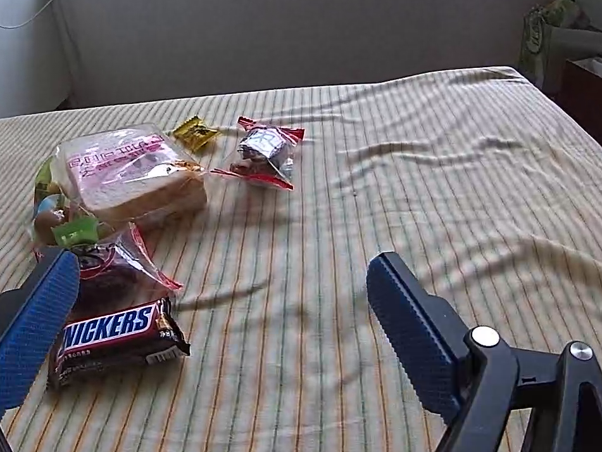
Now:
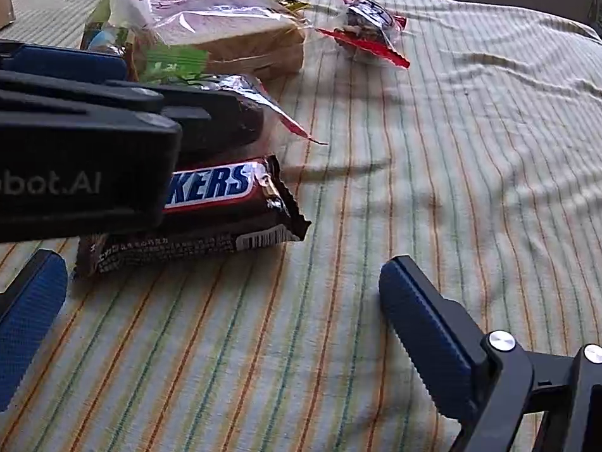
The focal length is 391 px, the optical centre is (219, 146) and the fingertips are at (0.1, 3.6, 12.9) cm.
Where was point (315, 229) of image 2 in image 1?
[205, 345]
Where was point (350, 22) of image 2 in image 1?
[243, 155]
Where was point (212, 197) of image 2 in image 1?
[125, 333]
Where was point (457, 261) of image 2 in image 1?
[319, 355]
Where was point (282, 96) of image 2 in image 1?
[189, 235]
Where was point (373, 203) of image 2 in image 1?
[251, 320]
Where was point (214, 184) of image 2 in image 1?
[126, 323]
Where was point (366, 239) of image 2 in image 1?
[243, 348]
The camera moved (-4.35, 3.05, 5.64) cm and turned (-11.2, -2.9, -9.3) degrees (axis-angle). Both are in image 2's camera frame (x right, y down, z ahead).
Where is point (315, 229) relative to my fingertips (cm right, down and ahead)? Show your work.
Same point in image 1: (205, 345)
Lens distortion: large, but it mostly cancels out here
Without the rotation = (205, 345) rotated by (11.2, 2.9, 9.3) degrees = (201, 254)
Parallax in x = 201 − 315 = -114 px
Pixels from centre = 201 − 219 = -18 px
Depth = (focal length × move right − pixels from centre × move ahead) ÷ parallax = (391 × (-4.35) − (-18) × 5.64) ÷ (-114) = (-1700.85 − (-101.52)) ÷ (-114) = -1599.33 ÷ (-114) = 14.0 cm
Right of the camera ≈ 3.6 cm
Down from the camera ≈ 3.1 cm
From the fingertips = (right, down, depth) − fingertips = (3.6, 3.1, 14.0) − (0.1, 3.6, 12.9) = (3.5, -0.5, 1.1) cm
Between the fingers? maybe
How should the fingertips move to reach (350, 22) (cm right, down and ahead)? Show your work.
Same point in image 1: (243, 155)
Lens distortion: too large to triangulate
Estimated depth ≈ 21.1 cm
Right of the camera ≈ 7.6 cm
Down from the camera ≈ -7.2 cm
From the fingertips = (right, down, depth) − fingertips = (7.6, -7.2, 21.1) − (0.1, 3.6, 12.9) = (7.5, -10.8, 8.2) cm
Between the fingers? no
